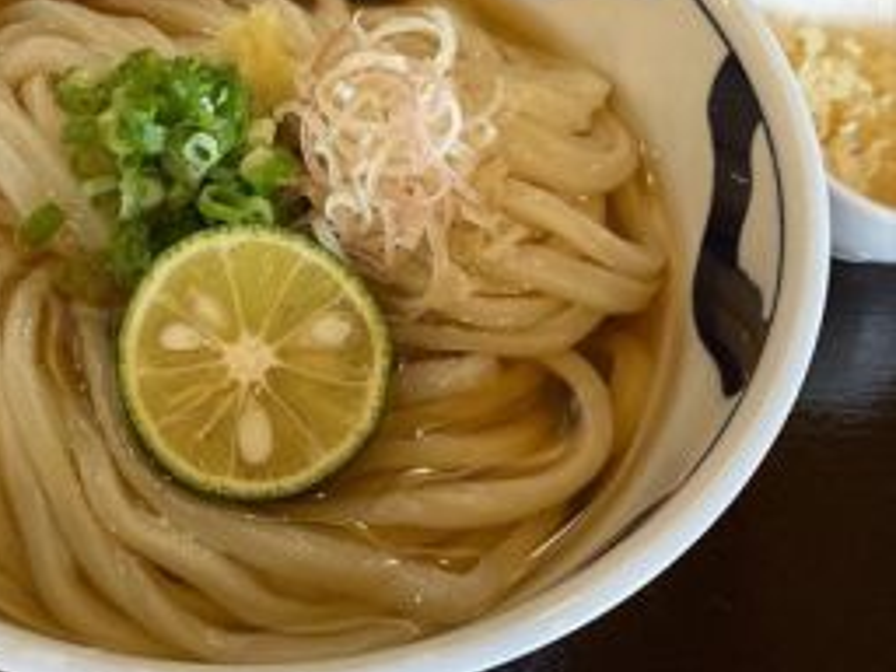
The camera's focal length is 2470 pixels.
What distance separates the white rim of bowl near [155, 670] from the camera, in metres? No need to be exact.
0.37 metres
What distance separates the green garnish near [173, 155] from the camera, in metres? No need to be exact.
0.45 metres
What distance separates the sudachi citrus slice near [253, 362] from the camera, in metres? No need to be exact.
0.44 metres
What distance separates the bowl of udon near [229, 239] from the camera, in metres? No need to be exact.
0.44 metres
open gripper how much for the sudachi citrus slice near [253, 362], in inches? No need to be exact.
2 inches
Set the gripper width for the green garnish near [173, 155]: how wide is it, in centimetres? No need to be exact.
4 centimetres
